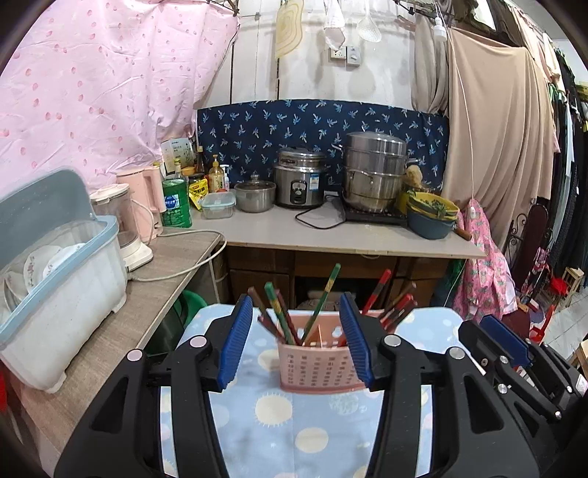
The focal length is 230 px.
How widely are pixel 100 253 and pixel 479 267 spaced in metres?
1.30

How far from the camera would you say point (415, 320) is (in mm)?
468

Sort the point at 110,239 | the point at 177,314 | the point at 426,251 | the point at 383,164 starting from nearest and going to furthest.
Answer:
the point at 110,239 → the point at 177,314 → the point at 426,251 → the point at 383,164

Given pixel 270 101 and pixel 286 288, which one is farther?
pixel 270 101

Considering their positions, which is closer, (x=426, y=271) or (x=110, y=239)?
(x=110, y=239)

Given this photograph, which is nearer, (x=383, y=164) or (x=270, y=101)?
(x=383, y=164)

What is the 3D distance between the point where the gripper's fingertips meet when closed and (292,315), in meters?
0.20

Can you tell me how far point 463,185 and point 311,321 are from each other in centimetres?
119.6

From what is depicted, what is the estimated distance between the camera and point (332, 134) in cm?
108.6

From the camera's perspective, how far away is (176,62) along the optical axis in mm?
709

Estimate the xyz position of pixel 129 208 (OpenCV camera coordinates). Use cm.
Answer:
(-48.3, -8.7, 52.7)

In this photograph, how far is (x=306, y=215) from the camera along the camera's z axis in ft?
3.16

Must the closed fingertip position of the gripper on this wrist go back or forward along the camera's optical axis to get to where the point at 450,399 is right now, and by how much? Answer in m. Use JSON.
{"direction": "back", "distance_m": 0.085}

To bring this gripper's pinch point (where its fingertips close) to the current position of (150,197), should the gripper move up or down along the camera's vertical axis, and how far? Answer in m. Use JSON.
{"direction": "up", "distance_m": 0.165}

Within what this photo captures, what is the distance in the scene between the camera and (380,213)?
90.5cm

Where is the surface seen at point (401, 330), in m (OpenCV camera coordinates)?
(0.245, 0.210, 0.446)

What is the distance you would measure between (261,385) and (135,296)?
1.149ft

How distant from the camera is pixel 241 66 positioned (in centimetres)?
102.7

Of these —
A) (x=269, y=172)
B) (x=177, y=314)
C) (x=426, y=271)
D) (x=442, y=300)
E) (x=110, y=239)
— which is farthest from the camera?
(x=269, y=172)

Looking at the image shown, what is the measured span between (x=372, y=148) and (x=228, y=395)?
0.86 meters

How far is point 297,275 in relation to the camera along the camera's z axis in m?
0.90

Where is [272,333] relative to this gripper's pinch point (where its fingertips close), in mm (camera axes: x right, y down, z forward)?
(-26, 77, 119)

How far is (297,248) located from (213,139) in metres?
0.89

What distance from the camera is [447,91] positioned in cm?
83.8

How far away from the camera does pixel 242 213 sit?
966 millimetres

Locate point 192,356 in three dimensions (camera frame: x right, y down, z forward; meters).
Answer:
(-0.037, 0.043, 0.067)

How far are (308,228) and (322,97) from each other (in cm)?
80.9
